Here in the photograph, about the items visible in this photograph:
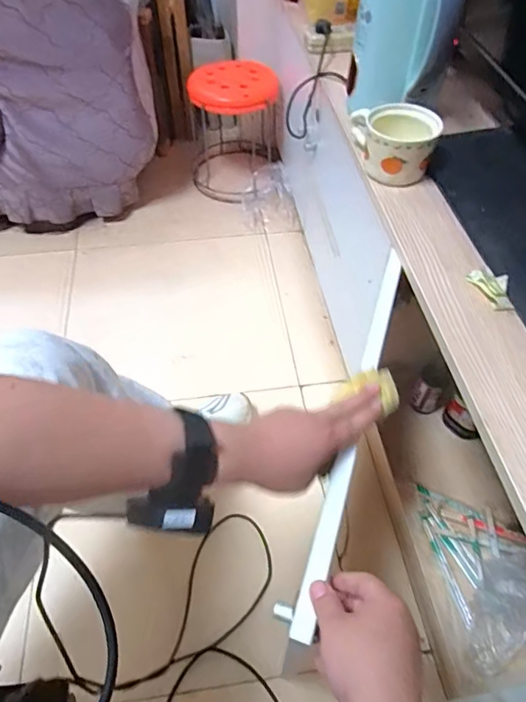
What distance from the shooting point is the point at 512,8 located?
0.98 metres

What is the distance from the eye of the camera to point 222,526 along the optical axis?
888 millimetres

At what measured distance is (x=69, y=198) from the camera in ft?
4.53

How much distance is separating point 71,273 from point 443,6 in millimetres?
1062

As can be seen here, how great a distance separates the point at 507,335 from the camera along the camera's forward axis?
0.56 meters

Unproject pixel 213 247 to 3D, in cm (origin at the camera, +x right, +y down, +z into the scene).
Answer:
(-14.0, -29.1, 139.7)

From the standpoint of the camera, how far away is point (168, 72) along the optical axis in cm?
157.2

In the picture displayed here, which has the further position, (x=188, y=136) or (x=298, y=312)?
(x=188, y=136)

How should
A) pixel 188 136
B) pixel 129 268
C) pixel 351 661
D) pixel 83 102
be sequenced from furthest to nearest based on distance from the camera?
pixel 188 136, pixel 129 268, pixel 83 102, pixel 351 661

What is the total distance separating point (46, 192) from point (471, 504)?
4.197ft

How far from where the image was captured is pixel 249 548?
0.86 meters

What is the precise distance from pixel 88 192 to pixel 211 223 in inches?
13.58

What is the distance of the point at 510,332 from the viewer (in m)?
0.56

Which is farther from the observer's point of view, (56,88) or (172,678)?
(56,88)

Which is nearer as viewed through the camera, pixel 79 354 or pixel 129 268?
pixel 79 354

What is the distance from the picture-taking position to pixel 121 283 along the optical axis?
1.34 m

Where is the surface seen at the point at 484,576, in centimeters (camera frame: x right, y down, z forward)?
(32.9, 33.5, 74.0)

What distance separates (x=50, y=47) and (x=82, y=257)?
0.50 m

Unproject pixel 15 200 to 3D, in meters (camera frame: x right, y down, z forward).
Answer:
(-0.675, -0.412, 1.360)

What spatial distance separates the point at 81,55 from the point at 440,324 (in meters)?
1.02

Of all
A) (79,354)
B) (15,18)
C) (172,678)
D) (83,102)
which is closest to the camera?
(79,354)

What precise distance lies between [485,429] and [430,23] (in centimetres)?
57.0

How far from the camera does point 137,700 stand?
729mm
